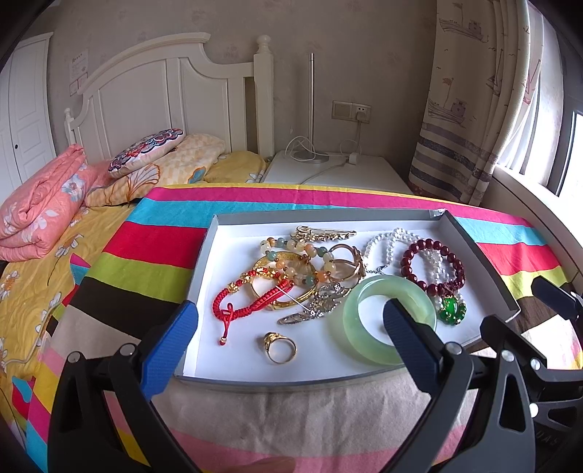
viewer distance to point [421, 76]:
0.69 m.
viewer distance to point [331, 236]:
0.24 m.
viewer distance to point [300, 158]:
0.88 m.
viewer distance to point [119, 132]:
0.92 m.
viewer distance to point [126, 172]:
0.67 m.
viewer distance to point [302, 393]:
0.12 m.
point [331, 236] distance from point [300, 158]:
0.72 m.
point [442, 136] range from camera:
0.58 m.
